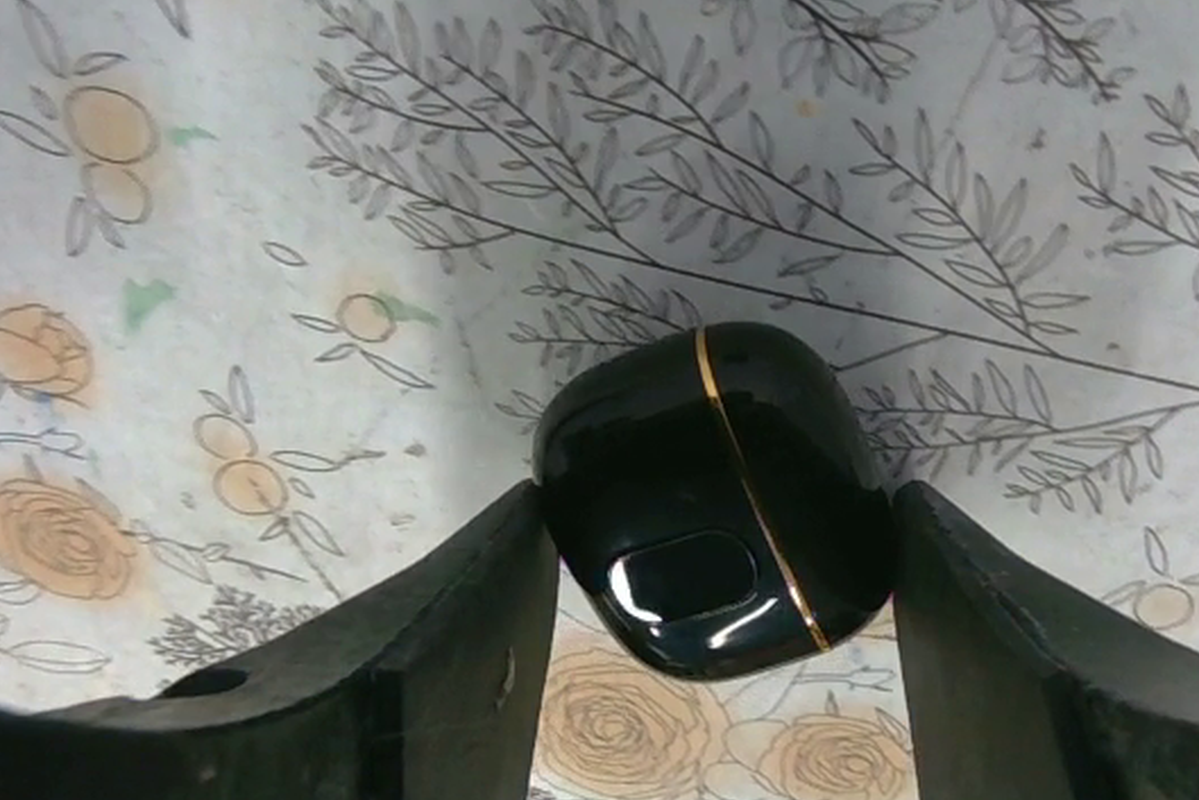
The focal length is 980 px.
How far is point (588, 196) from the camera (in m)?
0.13
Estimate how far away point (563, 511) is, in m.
0.13
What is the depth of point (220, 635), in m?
0.18
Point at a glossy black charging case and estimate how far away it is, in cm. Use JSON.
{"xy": [703, 463], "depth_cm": 12.7}
